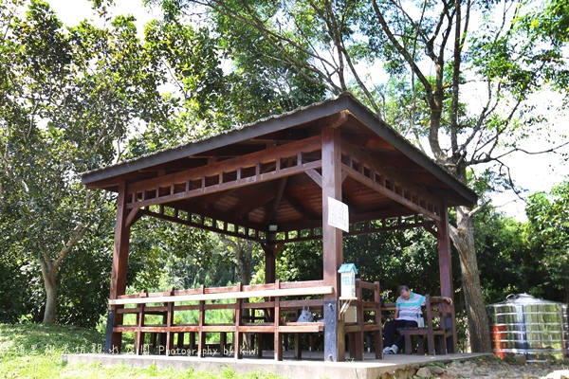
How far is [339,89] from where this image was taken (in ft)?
44.4

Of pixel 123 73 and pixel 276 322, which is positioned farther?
pixel 123 73

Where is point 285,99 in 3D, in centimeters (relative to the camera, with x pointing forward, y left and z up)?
(1397, -4, 252)

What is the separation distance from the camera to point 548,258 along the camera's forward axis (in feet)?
45.8

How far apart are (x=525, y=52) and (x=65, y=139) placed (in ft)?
36.5

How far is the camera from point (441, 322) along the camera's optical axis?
27.9 ft

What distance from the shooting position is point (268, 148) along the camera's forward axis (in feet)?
23.3

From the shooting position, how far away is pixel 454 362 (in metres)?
7.11

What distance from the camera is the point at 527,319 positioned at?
9898mm

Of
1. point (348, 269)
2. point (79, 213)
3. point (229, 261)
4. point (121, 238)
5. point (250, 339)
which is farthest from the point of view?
point (229, 261)

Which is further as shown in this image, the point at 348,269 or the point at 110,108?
the point at 110,108

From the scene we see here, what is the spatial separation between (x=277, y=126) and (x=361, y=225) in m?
8.66

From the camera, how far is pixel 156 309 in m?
7.79

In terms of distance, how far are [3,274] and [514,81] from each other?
14.4 m

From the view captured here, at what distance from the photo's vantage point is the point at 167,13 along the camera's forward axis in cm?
1364

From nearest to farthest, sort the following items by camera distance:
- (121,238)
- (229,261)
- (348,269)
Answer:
(348,269), (121,238), (229,261)

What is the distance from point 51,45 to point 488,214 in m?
13.3

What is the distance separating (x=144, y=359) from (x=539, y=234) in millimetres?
11412

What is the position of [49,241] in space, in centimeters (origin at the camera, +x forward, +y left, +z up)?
(1188, 555, -122)

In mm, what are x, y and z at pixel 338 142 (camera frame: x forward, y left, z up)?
(6316, -674, 590)

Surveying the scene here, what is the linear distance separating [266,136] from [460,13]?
8.20 metres

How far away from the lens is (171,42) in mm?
14070
